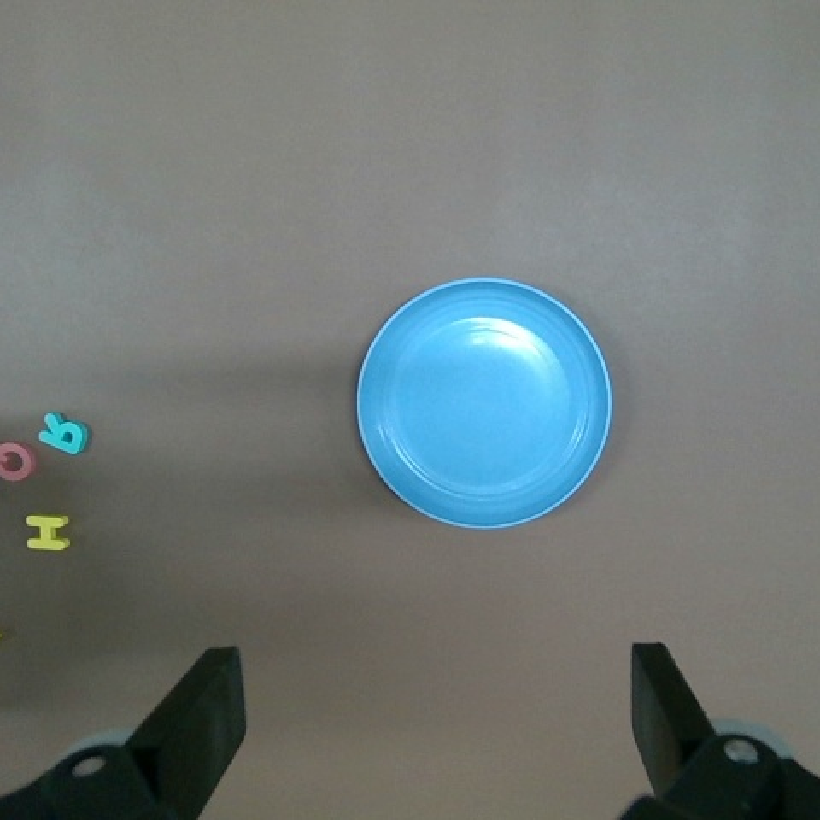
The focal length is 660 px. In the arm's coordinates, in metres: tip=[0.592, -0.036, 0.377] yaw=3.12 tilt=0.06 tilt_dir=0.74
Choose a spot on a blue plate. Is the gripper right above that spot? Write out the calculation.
Blue plate: pixel (484, 404)
Spot straight below the gripper: (482, 415)
Error right in the image ≈ 0.002 m
Error up in the image ≈ 0.009 m
Image right, in the arm's axes = (cos(yaw), sin(yaw)) = (cos(3.12), sin(3.12)) = (-1.000, 0.022)
Image up, in the arm's axes = (-sin(yaw), cos(yaw)) = (-0.022, -1.000)
Move = error right * image right + error up * image up = 0.002 * (-1.000, 0.022) + 0.009 * (-0.022, -1.000) = (-0.002, -0.009) m
New position = tip + move = (0.592, -0.036) + (-0.002, -0.009) = (0.590, -0.045) m
Distance to move = sqrt((-0.002)^2 + (-0.009)^2) = 0.009 m
Lined up (within 0.02 m)? 0.009 < 0.02, so yes
